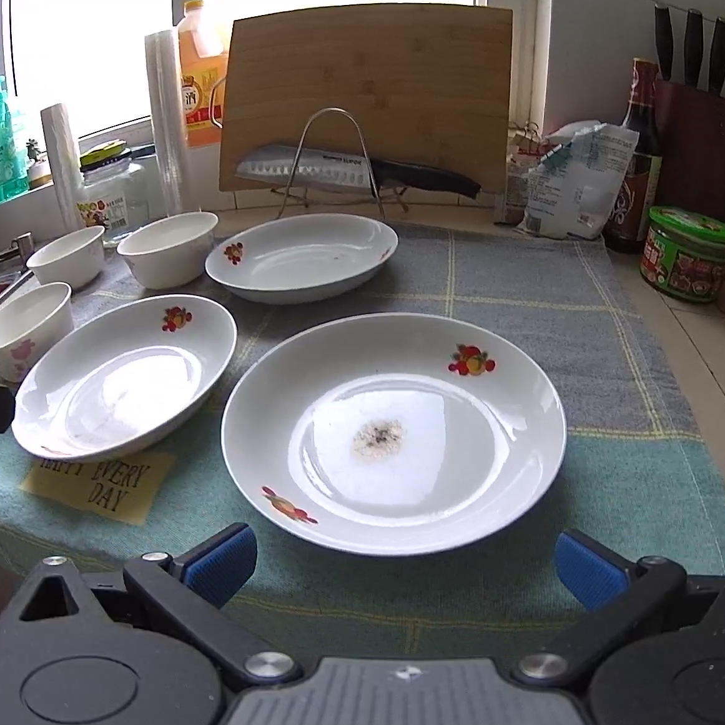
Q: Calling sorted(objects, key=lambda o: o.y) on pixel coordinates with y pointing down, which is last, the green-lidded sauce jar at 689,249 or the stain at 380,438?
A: the stain
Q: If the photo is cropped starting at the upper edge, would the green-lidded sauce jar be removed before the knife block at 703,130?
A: no
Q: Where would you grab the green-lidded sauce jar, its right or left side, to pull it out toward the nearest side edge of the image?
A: right
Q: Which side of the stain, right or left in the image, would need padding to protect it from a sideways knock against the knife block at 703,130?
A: right
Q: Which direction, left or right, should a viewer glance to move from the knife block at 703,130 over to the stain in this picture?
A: left
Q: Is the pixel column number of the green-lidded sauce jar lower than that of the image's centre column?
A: no
